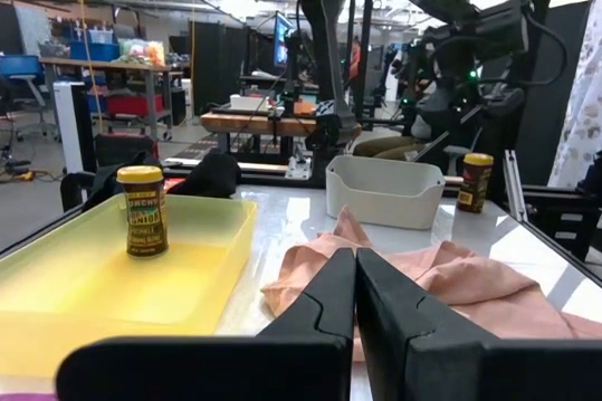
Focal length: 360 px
In the left-right direction, how far is the yellow-lidded spice jar seen at (139, 178) from the fingers?
left 22.8 cm
How much higher or lower than the tool line is the yellow tray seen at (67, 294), as seen by the wrist camera?
down 16.2 cm
Is 50 cm more than the distance from the fingertips to the pink cloth seen at (489, 293)? True or false?
true
Am I to the right of the yellow tray, meaning I should slide left? True or false?
true
The yellow-lidded spice jar seen at (139, 178) — how far ahead of the fingertips along the approach axis?
30.8 cm
How far away along the pointing direction is the yellow tray from the gripper fingertips?
22.3 cm
